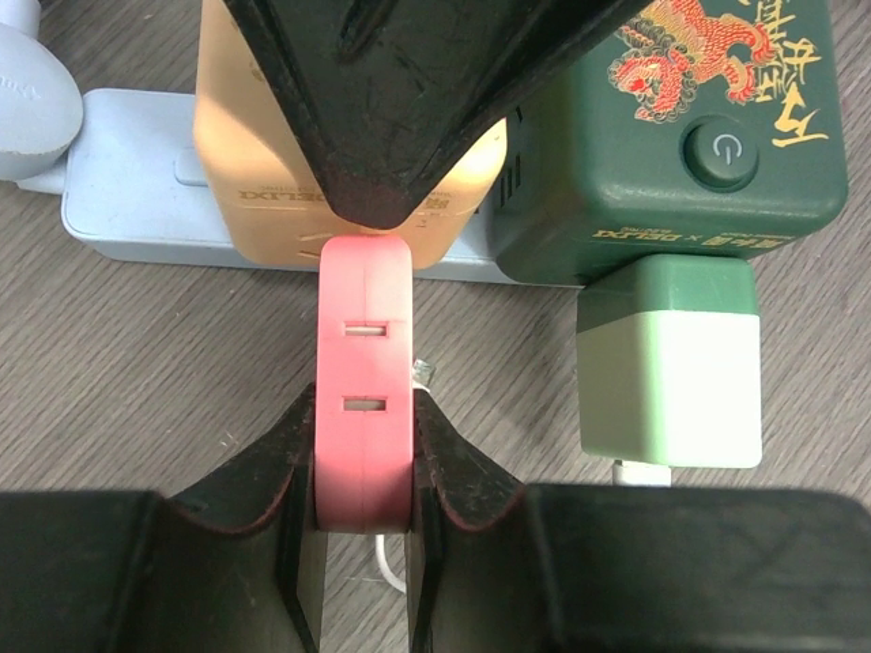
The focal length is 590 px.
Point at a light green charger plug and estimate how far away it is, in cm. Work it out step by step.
Pixel: (668, 313)
Edges: (668, 255), (668, 465)
Size in the image = 465 − 255 = 210 px
Actual size ≈ 4.4 cm
Distance = focal length × actual size / size in the image = 590 × 4.4 / 210 = 12.4 cm
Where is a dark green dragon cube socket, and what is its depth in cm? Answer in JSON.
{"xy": [677, 155], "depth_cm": 10.9}
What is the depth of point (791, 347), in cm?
20.1
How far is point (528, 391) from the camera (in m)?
0.190
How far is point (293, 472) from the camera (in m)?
0.090
